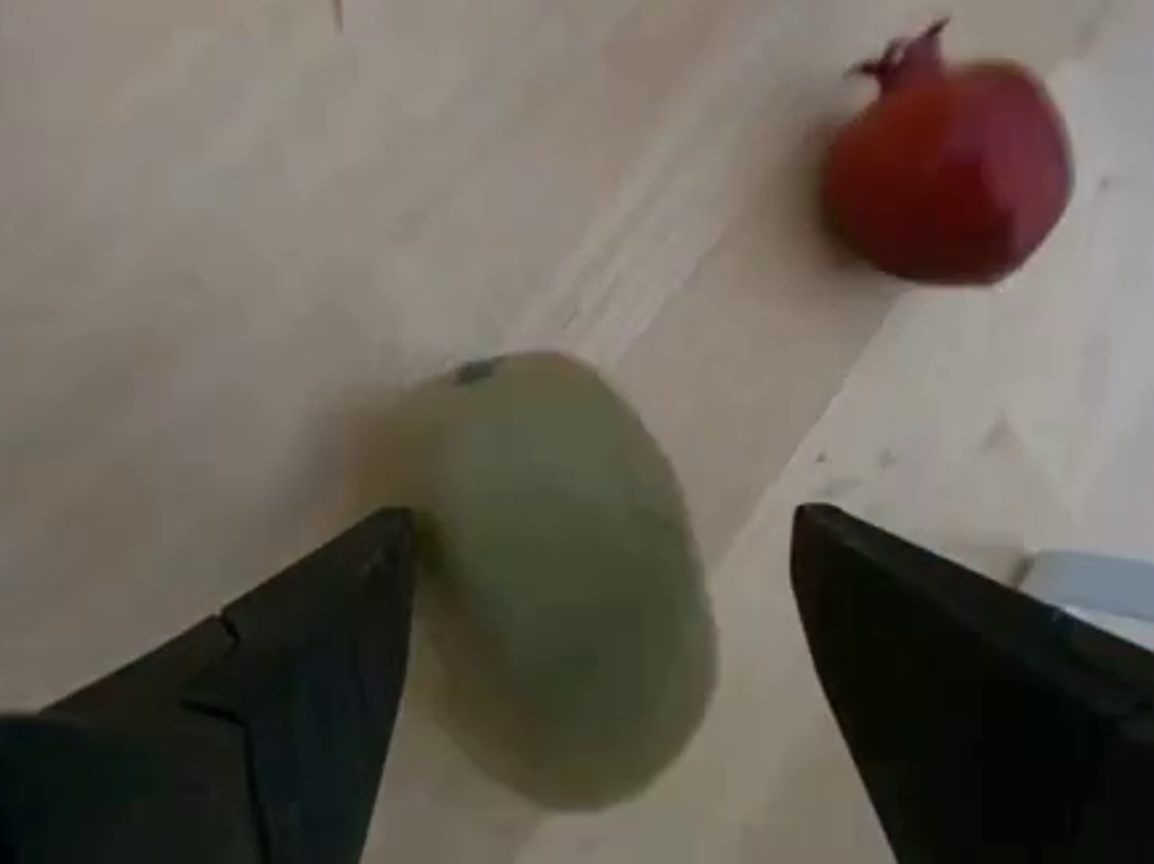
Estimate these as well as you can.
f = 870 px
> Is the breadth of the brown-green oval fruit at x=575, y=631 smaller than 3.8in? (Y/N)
Y
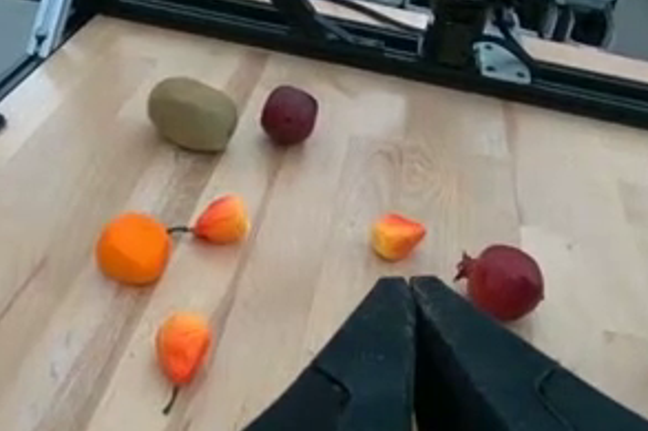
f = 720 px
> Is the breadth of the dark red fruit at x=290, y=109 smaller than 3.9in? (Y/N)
Y
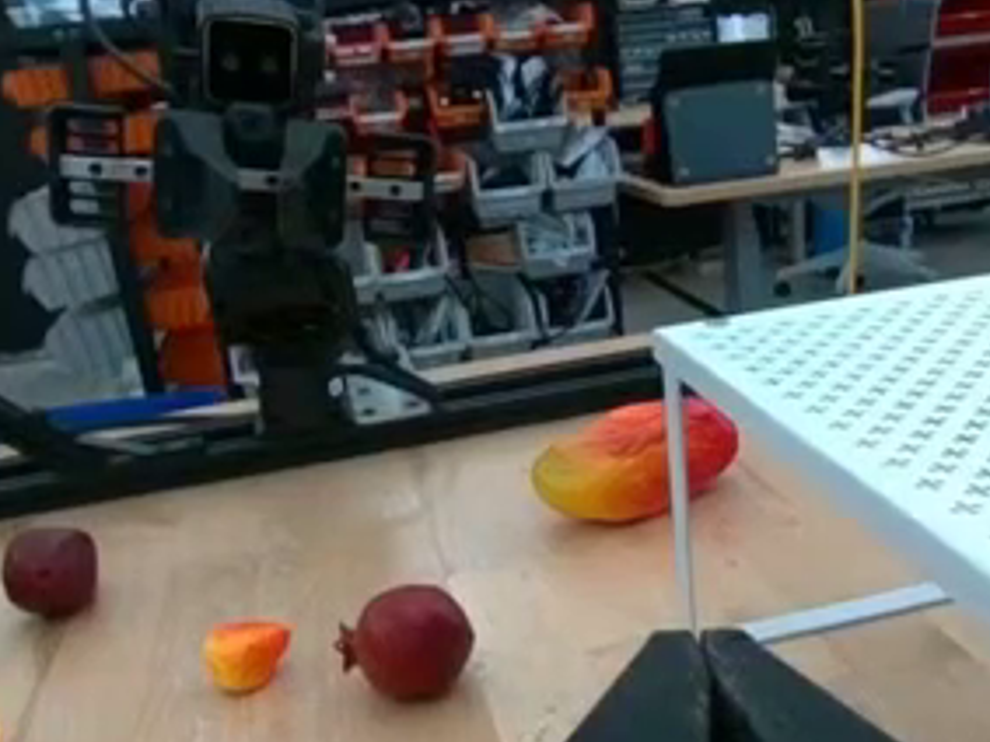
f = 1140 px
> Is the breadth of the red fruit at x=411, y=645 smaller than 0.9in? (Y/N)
N
